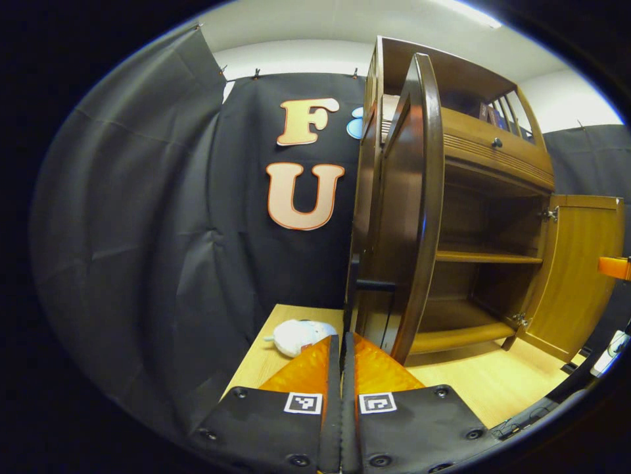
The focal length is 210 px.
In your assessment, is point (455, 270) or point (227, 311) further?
point (227, 311)

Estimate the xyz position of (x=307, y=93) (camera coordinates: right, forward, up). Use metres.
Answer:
(-0.068, 0.849, 0.834)

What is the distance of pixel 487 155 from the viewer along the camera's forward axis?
0.317 metres

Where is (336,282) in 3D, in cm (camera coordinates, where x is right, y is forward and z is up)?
(8.9, 90.4, -22.9)

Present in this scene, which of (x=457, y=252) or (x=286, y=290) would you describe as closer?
(x=457, y=252)

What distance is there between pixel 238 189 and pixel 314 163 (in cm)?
36.6

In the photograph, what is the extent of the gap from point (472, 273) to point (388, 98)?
0.809 meters

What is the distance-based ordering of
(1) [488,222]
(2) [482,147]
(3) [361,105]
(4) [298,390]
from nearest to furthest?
1. (4) [298,390]
2. (2) [482,147]
3. (1) [488,222]
4. (3) [361,105]

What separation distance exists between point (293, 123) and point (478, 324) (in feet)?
3.917

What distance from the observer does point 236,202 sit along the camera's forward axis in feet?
2.962

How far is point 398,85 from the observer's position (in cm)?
63.9

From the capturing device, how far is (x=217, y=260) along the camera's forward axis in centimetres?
87.2

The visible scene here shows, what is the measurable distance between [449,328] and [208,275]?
949 mm

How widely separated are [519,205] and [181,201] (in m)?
1.246

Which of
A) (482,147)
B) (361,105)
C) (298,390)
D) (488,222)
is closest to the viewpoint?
(298,390)

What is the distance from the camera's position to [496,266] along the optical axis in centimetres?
57.8

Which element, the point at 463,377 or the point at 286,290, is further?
the point at 286,290

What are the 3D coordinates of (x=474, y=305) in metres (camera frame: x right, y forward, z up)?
(0.632, 0.624, -0.319)

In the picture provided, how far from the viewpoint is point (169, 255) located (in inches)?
25.15

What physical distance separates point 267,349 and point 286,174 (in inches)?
29.82

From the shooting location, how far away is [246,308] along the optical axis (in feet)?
3.059

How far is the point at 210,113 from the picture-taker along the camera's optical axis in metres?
0.750

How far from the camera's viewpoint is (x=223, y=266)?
0.888 metres
